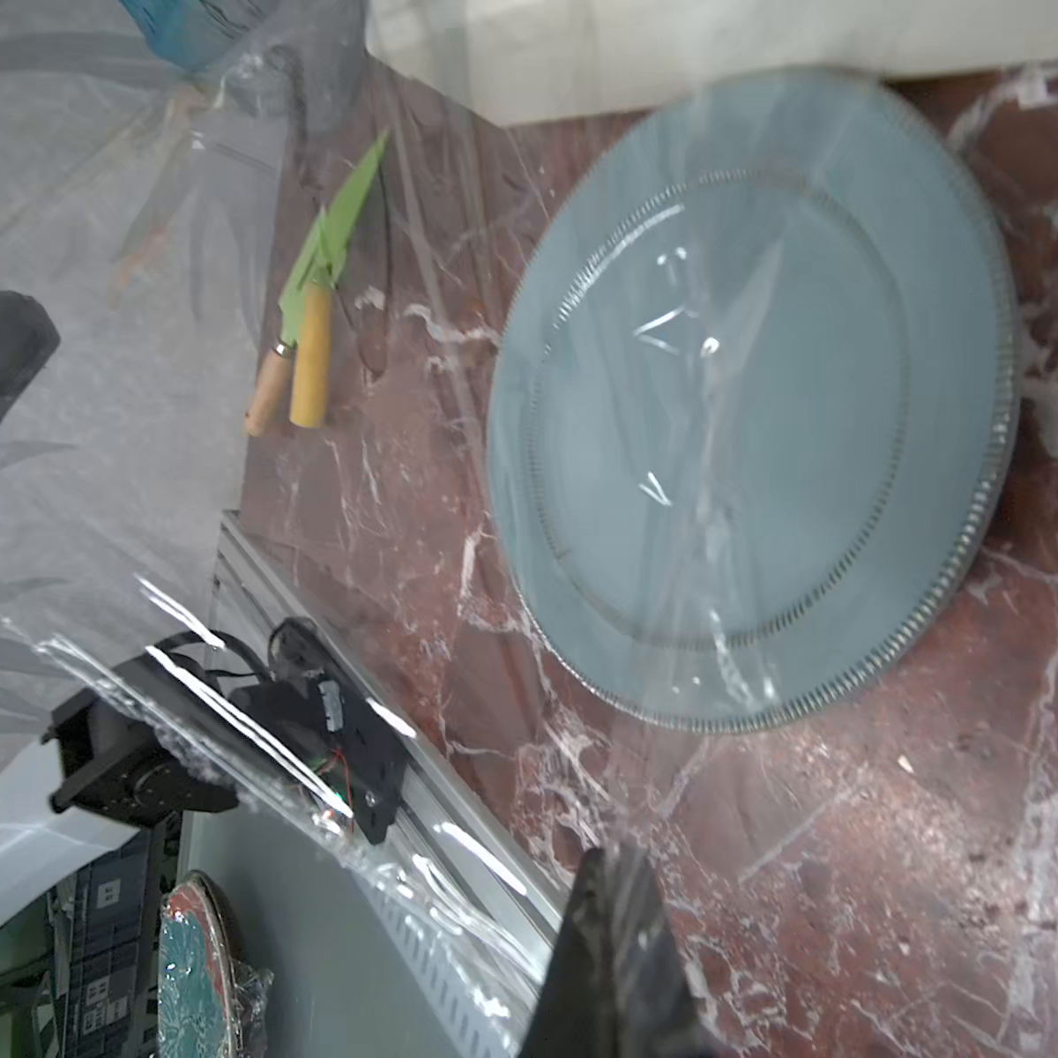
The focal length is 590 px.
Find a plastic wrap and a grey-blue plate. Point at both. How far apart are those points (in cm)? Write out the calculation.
Plastic wrap: pixel (596, 545), depth: about 26.1 cm
Grey-blue plate: pixel (755, 406), depth: about 21.5 cm
Offset in the image plane: about 7.6 cm
Depth offset = 26.1 - 21.5 = 4.6 cm
Total distance = sqrt(offset in the image plane^2 + depth offset^2) = sqrt(7.6^2 + 4.6^2) = 8.9 cm
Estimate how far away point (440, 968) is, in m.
0.357
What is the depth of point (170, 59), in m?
0.407
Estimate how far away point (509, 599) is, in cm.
32.2
